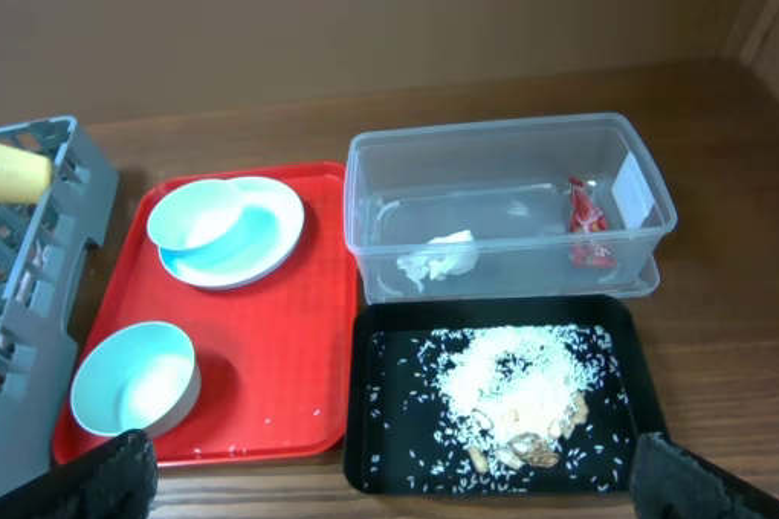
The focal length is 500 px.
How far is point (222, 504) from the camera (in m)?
0.44
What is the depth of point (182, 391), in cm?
46.1
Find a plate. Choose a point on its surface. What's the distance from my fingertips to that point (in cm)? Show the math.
Where the fingertips would meet: at (391, 454), depth ≈ 9.5 cm
Plate: at (266, 231), depth ≈ 61.0 cm
Ahead = object depth - fingertip depth = 61.0 - 9.5 = 51.5 cm
Right of the fingertips ≈ -15.5 cm
Down from the fingertips ≈ -8.6 cm
Total distance = sqrt(ahead^2 + right^2 + down^2) = sqrt(51.5^2 + (-15.5)^2 + (-8.6)^2) = 54.5 cm
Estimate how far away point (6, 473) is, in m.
0.43
